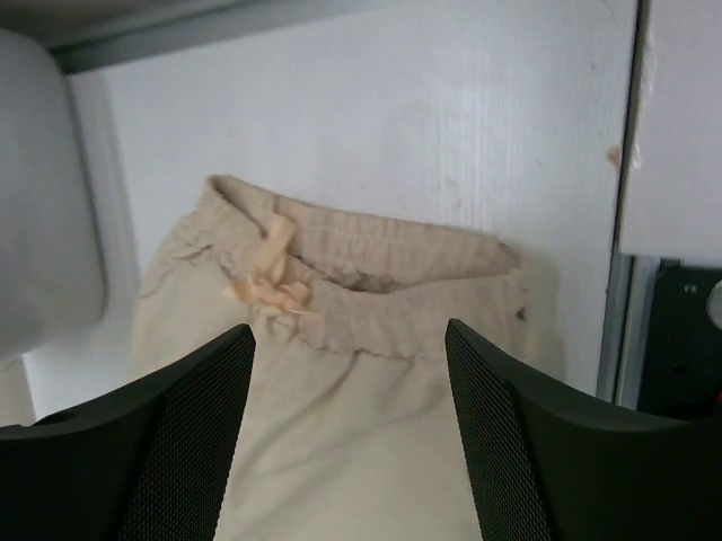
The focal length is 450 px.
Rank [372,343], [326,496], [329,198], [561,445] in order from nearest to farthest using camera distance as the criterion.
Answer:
[561,445]
[372,343]
[329,198]
[326,496]

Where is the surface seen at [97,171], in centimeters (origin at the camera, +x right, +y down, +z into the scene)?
(-26.0, -10.1, 43.0)

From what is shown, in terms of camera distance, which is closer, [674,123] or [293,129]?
[674,123]

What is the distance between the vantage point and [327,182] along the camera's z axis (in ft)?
1.001

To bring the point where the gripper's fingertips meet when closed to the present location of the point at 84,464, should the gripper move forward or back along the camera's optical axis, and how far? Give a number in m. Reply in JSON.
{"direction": "back", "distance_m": 0.088}

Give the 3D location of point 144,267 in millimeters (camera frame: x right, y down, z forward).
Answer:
(-211, -7, 427)

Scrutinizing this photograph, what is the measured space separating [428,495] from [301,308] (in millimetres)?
163

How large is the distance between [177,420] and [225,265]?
27.5 cm

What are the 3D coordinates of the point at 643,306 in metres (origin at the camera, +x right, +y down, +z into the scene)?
(0.144, 0.016, 0.225)

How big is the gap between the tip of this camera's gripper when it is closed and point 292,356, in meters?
0.167

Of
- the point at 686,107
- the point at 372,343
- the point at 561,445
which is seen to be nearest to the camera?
the point at 561,445

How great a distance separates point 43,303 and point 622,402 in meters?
0.466

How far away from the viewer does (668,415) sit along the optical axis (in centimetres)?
21.7

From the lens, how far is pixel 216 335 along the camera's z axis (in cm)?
35.7

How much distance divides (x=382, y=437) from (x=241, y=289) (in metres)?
0.148

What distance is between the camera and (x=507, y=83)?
238 mm

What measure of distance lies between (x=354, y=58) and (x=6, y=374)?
654 mm

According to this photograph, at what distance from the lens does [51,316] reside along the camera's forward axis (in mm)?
413

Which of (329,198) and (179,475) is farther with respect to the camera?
(329,198)

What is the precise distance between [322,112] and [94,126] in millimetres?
262

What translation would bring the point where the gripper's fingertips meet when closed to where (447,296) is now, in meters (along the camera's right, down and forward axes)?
(0.050, -0.007, 0.086)

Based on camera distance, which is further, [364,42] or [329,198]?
[329,198]

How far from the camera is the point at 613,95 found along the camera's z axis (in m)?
0.216

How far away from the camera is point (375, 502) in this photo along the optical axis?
34.3cm

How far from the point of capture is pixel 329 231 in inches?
12.27

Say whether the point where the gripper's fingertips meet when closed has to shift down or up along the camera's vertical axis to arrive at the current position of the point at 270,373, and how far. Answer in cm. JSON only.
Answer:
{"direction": "down", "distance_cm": 5.2}

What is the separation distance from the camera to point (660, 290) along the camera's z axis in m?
0.213
